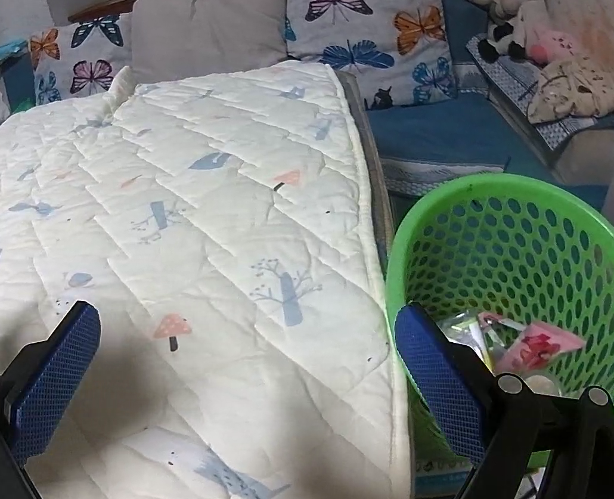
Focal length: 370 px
How distant is point (228, 426) from the trash at (537, 345)? Answer: 30.9 centimetres
How far does point (372, 220) lie from the point of view of this shot? Answer: 31.7 centimetres
Pick the nearer of point (367, 31) and the green perforated basket at (537, 199). Answer: the green perforated basket at (537, 199)
How far is point (202, 240) away from the green perforated basket at (537, 199)? Answer: 32.8 centimetres
